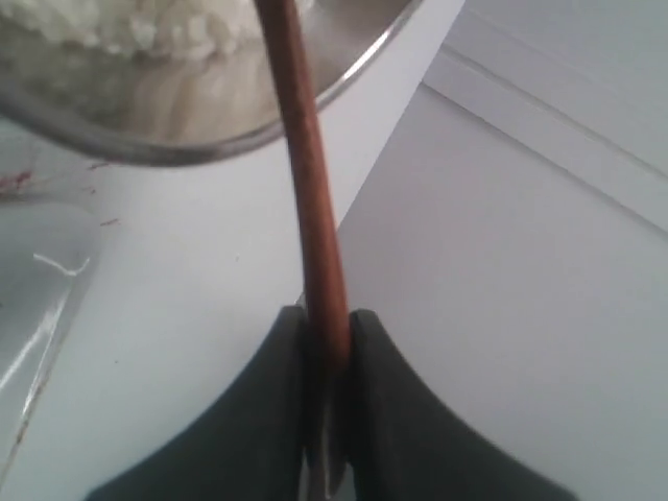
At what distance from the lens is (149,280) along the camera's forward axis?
0.719 feet

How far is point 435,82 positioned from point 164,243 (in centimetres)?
68.8

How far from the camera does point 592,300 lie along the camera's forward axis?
808 millimetres

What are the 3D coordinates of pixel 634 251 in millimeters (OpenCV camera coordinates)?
(452, 35, 779)

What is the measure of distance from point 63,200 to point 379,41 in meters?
0.101

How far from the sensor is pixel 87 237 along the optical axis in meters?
0.169

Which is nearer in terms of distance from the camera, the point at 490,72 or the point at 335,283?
the point at 335,283

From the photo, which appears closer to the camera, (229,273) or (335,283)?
(335,283)

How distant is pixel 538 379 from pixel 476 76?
1.634ft

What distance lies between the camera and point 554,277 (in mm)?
818

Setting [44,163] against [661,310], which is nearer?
[44,163]

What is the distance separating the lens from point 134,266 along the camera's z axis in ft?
0.666

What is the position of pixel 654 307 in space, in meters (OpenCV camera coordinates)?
(0.486, 0.121, 0.783)

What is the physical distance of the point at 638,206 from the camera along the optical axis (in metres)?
0.766

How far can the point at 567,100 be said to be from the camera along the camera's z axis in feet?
2.525

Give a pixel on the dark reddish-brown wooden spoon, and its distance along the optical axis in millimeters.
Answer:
(310, 199), 99 millimeters

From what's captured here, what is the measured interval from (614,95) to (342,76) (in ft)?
2.511

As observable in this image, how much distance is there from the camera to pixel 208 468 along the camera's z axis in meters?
0.064
